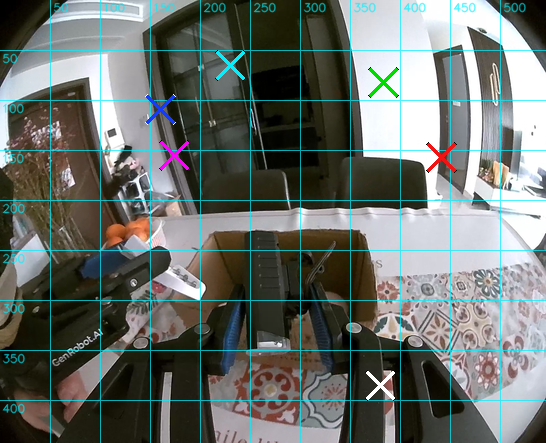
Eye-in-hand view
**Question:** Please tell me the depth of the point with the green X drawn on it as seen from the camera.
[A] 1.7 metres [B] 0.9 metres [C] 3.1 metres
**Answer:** B

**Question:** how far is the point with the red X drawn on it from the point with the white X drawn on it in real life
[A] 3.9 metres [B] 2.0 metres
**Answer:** A

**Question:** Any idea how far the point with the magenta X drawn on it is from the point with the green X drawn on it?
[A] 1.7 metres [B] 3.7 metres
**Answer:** A

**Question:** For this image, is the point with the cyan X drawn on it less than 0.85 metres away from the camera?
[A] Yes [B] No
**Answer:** B

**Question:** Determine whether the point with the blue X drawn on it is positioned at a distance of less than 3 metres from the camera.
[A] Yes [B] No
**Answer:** A

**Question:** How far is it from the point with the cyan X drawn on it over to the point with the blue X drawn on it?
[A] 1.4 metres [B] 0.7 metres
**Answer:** B

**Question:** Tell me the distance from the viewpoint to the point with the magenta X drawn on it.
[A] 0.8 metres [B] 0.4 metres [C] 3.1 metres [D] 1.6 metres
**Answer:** D

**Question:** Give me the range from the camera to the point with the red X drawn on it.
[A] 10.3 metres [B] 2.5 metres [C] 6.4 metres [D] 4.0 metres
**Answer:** B

